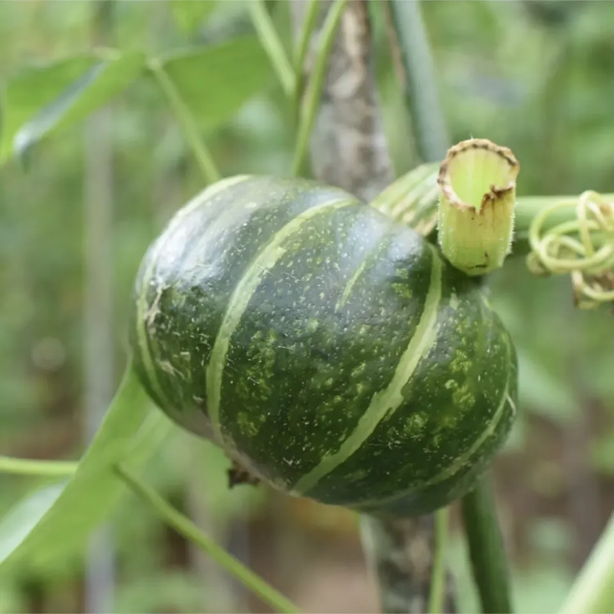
**Looking at this photo, what's the depth of the green striped pumpkin?**
31.3 centimetres

**I want to know how far the pumpkin stem at (x=477, y=205) is from the camera.**
31.5 centimetres

**Camera distance of the surface at (x=409, y=200)?**
33.9 centimetres

**Work out how far the surface at (x=395, y=226) is from the camera's viewpoint.**
33.3 centimetres

**Report the depth value at the surface at (x=341, y=323).**
31.4 centimetres

